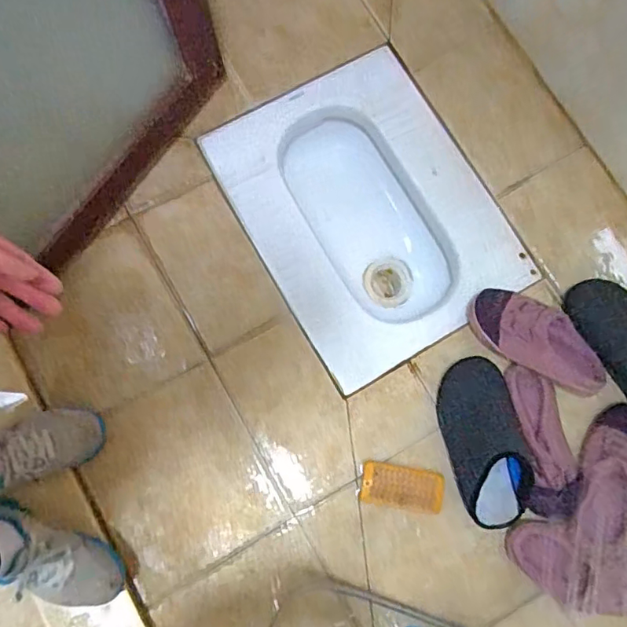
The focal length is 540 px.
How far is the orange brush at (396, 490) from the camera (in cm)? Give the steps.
Opposite edges: (360, 480), (444, 493)
Physical size across the line of sight: about 13.5 cm
Apparent size = sqrt((444 - 360)^2 + (493 - 480)^2) = 85 px
Depth = focal length * physical size / apparent size = 540 * 13.5 / 85 = 85.8 cm
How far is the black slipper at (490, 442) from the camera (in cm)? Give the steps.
Opposite edges: (457, 361), (511, 525)
Physical size across the line of sight: about 27.8 cm
Apparent size = sqrt((511 - 457)^2 + (525 - 361)^2) = 173 px
Depth = focal length * physical size / apparent size = 540 * 27.8 / 173 = 86.8 cm
